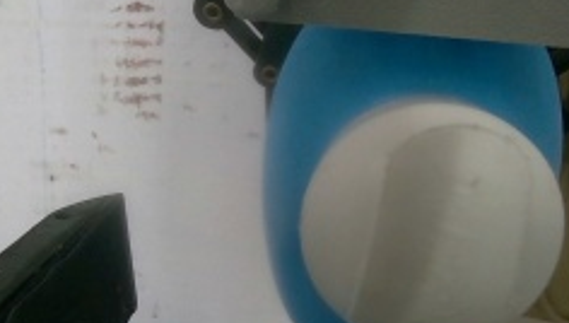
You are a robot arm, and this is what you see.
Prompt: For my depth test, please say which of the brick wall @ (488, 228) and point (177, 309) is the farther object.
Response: no brick wall in view

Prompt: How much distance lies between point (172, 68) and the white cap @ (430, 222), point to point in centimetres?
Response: 28.7

